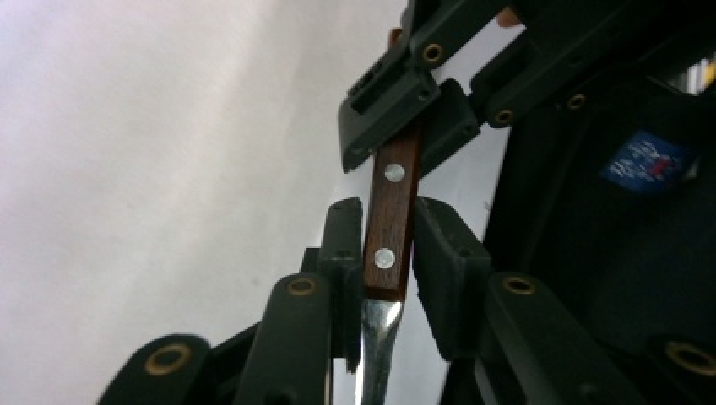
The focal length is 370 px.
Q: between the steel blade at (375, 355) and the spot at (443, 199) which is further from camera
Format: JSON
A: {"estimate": "spot at (443, 199)"}
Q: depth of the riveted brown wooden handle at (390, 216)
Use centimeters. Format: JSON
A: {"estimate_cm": 9.2}
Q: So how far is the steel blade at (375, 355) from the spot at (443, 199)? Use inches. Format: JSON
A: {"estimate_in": 3.6}
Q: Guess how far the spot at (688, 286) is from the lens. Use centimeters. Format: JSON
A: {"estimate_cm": 18.0}
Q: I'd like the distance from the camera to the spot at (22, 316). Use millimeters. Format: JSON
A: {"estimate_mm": 129}
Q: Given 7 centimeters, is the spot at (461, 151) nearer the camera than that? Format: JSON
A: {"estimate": false}
